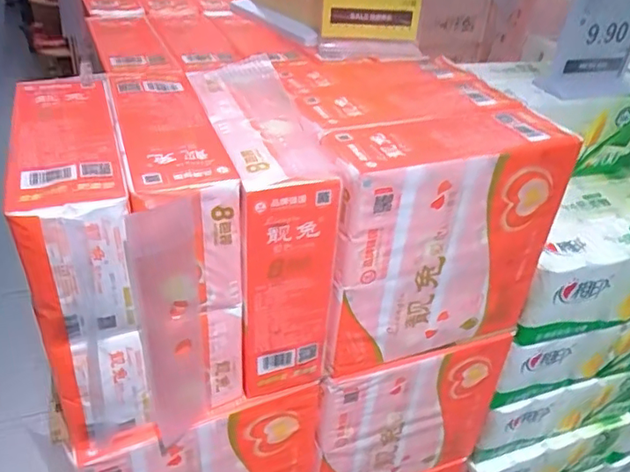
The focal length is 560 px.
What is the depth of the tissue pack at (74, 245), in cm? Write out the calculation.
Edge pixels: (54, 78), (91, 461)
Real span: about 40.5 cm
Span in the image = sqrt((91 - 54)^2 + (461 - 78)^2) = 385 px
Distance = focal length * real span / span in the image = 560 * 40.5 / 385 = 58.9 cm
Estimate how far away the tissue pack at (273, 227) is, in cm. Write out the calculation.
Edge pixels: (251, 57), (310, 381)
Real span: about 39.1 cm
Span in the image = sqrt((310 - 251)^2 + (381 - 57)^2) = 329 px
Distance = focal length * real span / span in the image = 560 * 39.1 / 329 = 66.6 cm
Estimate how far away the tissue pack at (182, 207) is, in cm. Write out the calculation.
Edge pixels: (162, 71), (206, 412)
Real span: about 37.5 cm
Span in the image = sqrt((206 - 162)^2 + (412 - 71)^2) = 344 px
Distance = focal length * real span / span in the image = 560 * 37.5 / 344 = 61.0 cm
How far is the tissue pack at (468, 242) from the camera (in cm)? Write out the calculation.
Edge pixels: (330, 373), (580, 140)
Real span: about 40.1 cm
Span in the image = sqrt((580 - 330)^2 + (373 - 140)^2) = 342 px
Distance = focal length * real span / span in the image = 560 * 40.1 / 342 = 65.7 cm
